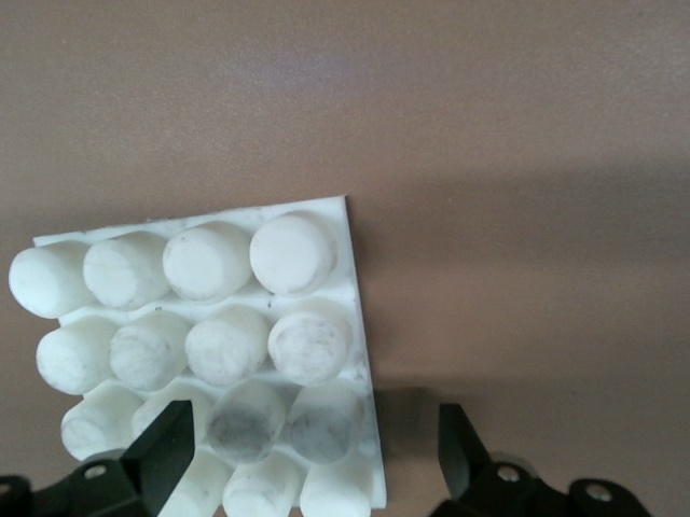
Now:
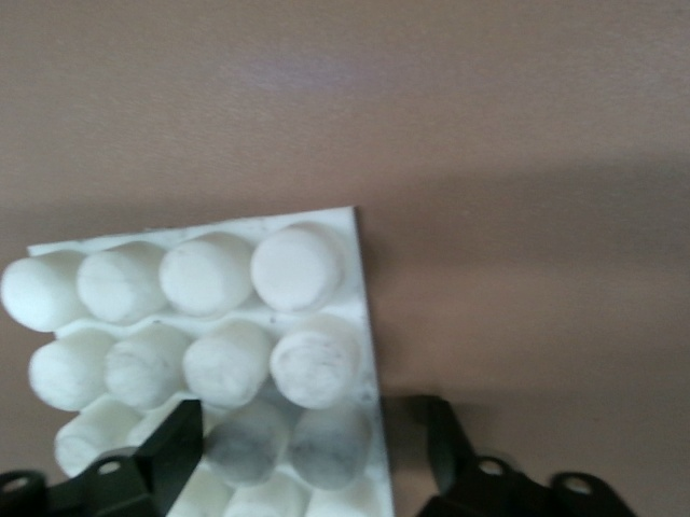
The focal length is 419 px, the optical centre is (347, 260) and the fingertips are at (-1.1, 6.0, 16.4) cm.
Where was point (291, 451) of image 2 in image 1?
[288, 428]
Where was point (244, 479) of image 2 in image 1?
[243, 456]
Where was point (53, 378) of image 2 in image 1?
[60, 363]
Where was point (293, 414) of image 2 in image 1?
[289, 393]
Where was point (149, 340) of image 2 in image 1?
[152, 325]
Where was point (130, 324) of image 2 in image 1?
[134, 310]
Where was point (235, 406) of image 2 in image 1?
[235, 385]
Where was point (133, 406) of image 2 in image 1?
[136, 389]
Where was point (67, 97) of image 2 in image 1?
[71, 94]
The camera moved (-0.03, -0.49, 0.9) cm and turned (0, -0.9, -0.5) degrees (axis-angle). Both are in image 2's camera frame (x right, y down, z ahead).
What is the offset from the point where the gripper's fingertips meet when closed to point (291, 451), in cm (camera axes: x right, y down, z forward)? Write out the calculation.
Same point in image 1: (288, 428)
Lens distortion: small
Without the rotation = (288, 428) rotated by (0, 0.9, 0.5) degrees = (293, 427)
Parallax in y = 427 - 451 = -24 px
Pixels from centre = 427 - 260 = 167 px
Depth = (focal length * move down - pixels from centre * move ahead) / parallax = (419 * (-0.49) - 167 * 0.9) / (-24) = (-205.31 - 150.3) / (-24) = -355.61 / (-24) = 14.8 cm
Right of the camera = (x - centre x) * depth / focal length = (291 - 347) * 14.8 / 419 = -2.0 cm
Down from the camera = (y - centre y) * depth / focal length = (451 - 260) * 14.8 / 419 = 6.7 cm
From the fingertips = (right, down, depth) - fingertips = (-2.0, 6.7, 14.8) - (-1.1, 6.0, 16.4) = (-0.9, 0.7, -1.6) cm
Is that point where the fingertips would close? yes
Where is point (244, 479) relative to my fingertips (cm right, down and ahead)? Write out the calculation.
Same point in image 1: (243, 456)
Lens distortion: small
Without the rotation = (243, 456) rotated by (0, 0.9, 0.5) degrees = (248, 454)
Parallax in y = 454 - 479 = -25 px
Pixels from centre = 454 - 260 = 194 px
Depth = (focal length * move down - pixels from centre * move ahead) / parallax = (419 * (-0.49) - 194 * 0.9) / (-25) = (-205.31 - 174.6) / (-25) = -379.91 / (-25) = 15.2 cm
Right of the camera ~ -3.8 cm
Down from the camera ~ 8.1 cm
From the fingertips = (right, down, depth) - fingertips = (-3.8, 8.1, 15.2) - (-1.1, 6.0, 16.4) = (-2.7, 2.1, -1.2) cm
Is that point where the fingertips would close? no
